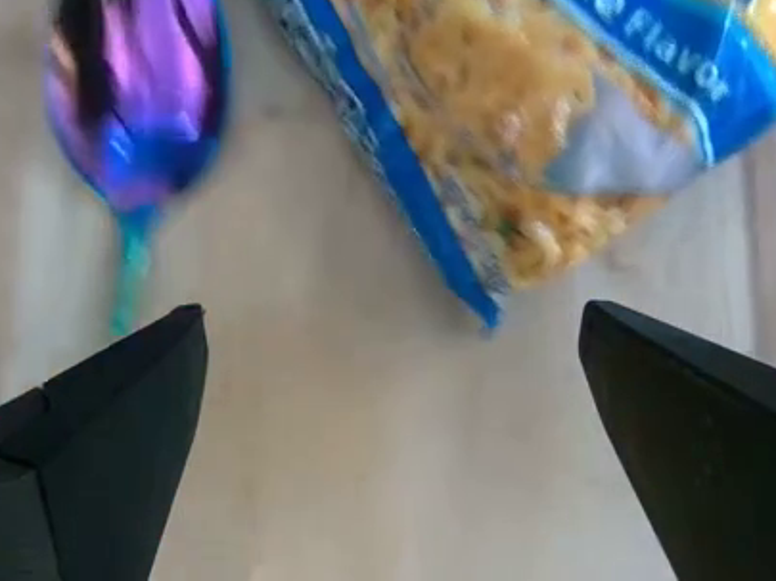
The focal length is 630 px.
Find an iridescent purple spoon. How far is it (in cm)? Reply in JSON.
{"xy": [138, 52], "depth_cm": 13.1}
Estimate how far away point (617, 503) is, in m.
0.14
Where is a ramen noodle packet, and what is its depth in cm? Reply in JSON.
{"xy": [560, 41], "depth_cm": 12.5}
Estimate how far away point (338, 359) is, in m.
0.15
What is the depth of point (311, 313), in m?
0.15
